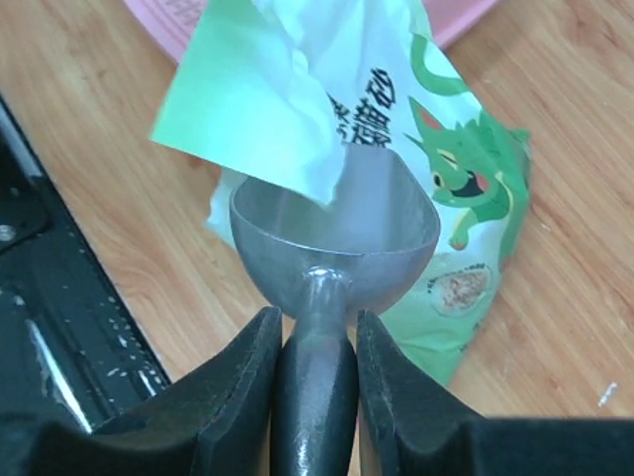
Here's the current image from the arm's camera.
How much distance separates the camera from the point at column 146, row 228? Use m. 0.492
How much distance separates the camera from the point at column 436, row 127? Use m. 0.411
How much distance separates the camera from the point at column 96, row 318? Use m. 0.462
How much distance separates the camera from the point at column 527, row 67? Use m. 0.573
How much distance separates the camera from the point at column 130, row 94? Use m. 0.539
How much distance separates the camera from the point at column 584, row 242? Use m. 0.505
